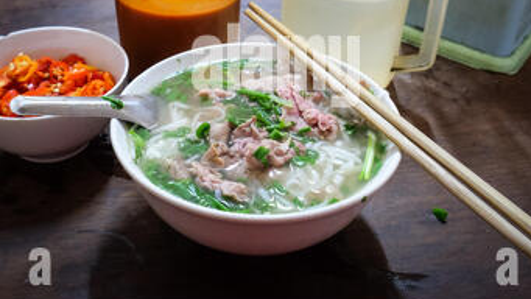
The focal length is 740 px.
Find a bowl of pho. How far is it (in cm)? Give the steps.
Location: (251, 151)
Edges: (111, 123), (388, 179)
Apparent size = sqrt((388 - 111)**2 + (179 - 123)**2) = 283 px
Physical size ~ 17.1 cm
Distance = focal length * physical size / apparent size = 740 * 17.1 / 283 = 44.7 cm
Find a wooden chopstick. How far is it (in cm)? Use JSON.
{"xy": [404, 144], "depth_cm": 42.1}
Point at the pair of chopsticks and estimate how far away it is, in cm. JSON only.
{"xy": [414, 144], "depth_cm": 44.1}
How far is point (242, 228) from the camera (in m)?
0.383
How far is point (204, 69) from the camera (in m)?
0.521
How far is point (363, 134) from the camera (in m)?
0.471
